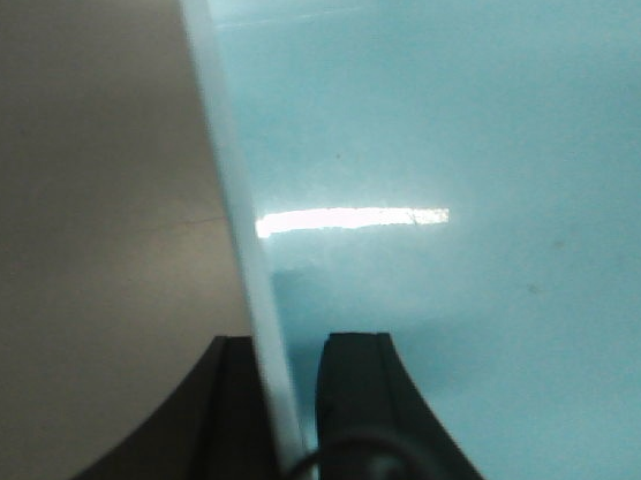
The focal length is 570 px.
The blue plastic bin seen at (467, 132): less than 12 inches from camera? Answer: yep
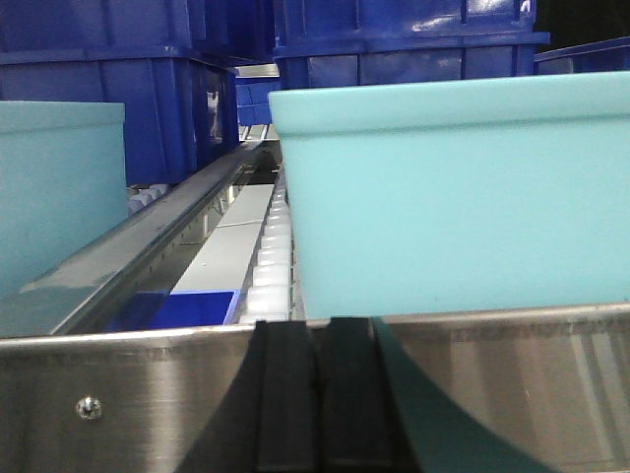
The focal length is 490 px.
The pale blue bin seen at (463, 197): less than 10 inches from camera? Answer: yep
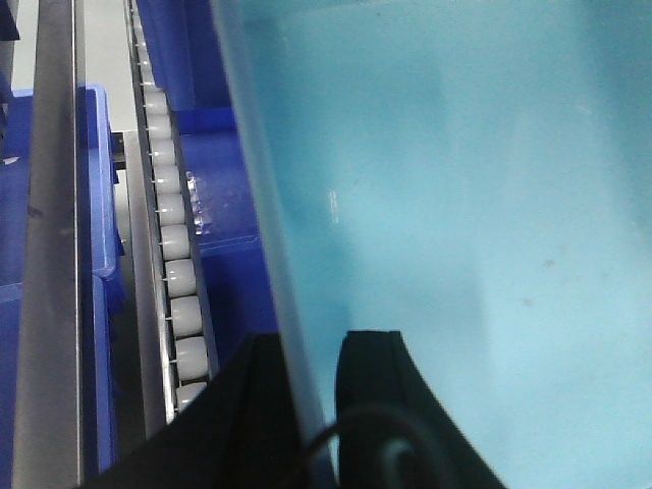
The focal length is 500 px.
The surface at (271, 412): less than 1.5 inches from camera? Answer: nope
